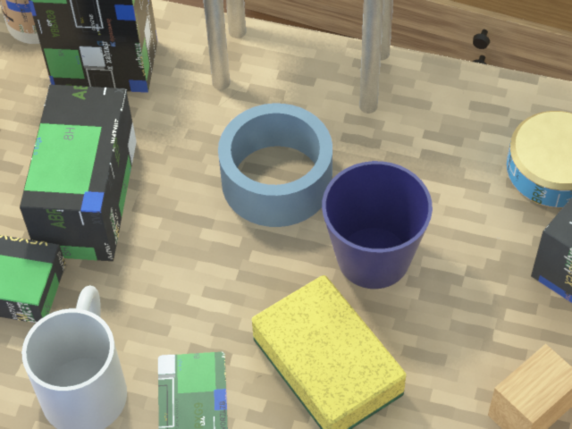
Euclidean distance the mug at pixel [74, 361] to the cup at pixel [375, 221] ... 10.9 in.
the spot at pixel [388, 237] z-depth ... 43.3 in.
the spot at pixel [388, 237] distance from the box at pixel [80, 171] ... 10.4 in.
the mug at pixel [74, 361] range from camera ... 41.0 in.
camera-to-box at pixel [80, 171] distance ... 41.6 in.
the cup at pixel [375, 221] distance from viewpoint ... 43.3 in.
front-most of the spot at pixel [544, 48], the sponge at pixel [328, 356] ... The sponge at pixel [328, 356].
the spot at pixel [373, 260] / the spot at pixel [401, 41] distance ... 47.2 in.
